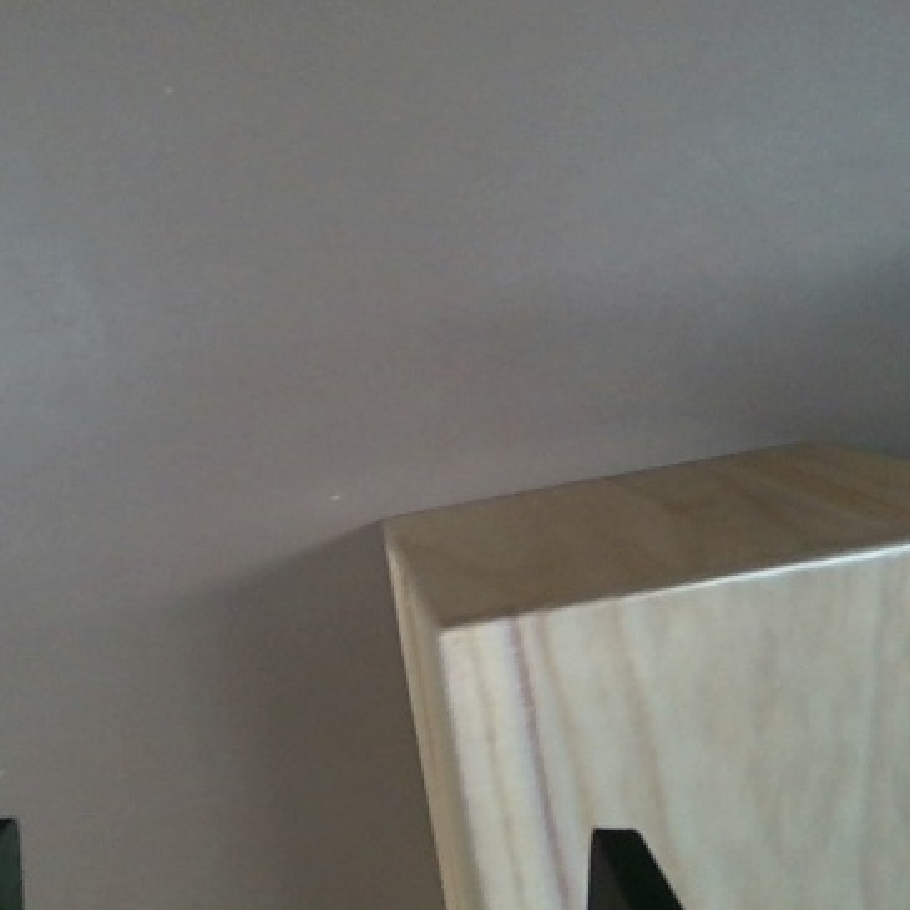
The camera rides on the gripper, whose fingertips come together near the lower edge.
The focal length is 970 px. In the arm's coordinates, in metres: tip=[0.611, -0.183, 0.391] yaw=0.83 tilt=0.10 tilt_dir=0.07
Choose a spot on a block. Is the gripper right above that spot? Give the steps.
Block: at (804, 664)
Going straight down, the gripper lands at: (299, 521)
Gap right in the image ≈ 0.191 m
Gap up in the image ≈ -0.028 m
Image right, in the arm's axes = (cos(yaw), sin(yaw)) = (cos(0.83), sin(0.83)) = (0.675, 0.738)
Image up, in the arm's axes = (-sin(yaw), cos(yaw)) = (-0.738, 0.675)
Move = gap right × image right + gap up × image up = 0.191 × (0.675, 0.738) + (-0.028) × (-0.738, 0.675) = (0.150, 0.122) m
Target = tip + move = (0.611, -0.183) + (0.150, 0.122) = (0.761, -0.061) m
Length of the move = √(0.150² + 0.122²) = 0.193 m
Lined up (within 0.02 m)? 0.193 ≥ 0.02, so no
